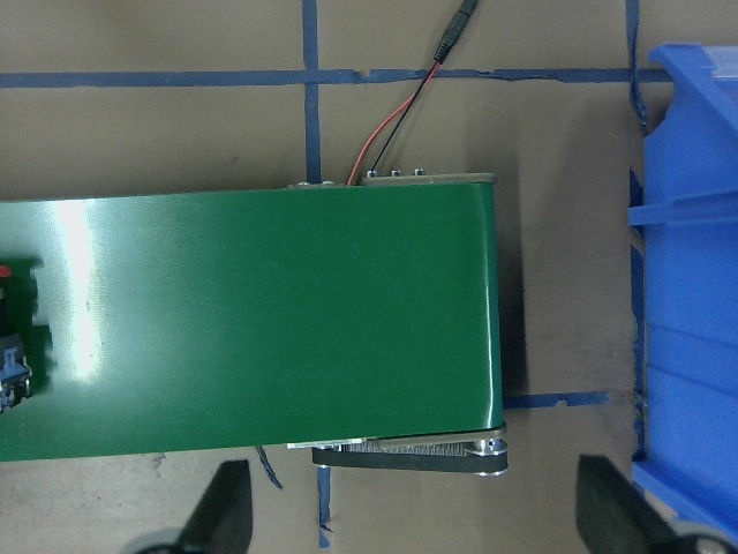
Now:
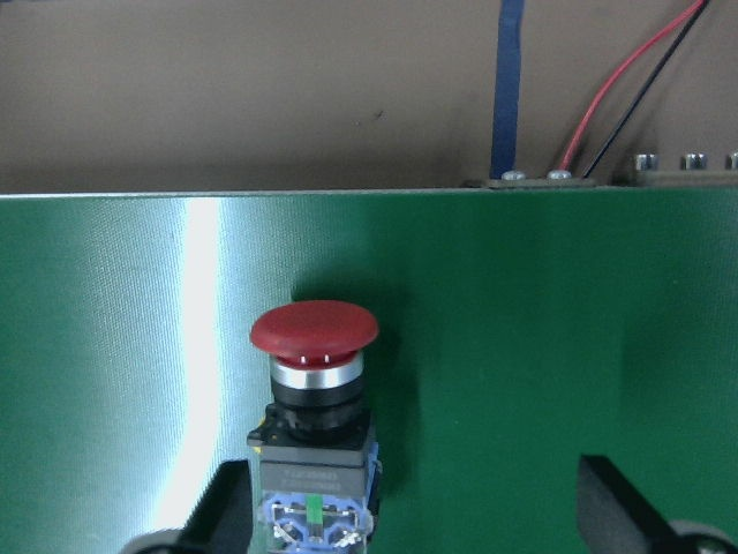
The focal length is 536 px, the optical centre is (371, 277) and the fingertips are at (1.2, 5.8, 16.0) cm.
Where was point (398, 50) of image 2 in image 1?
[245, 121]
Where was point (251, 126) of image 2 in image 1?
[152, 166]
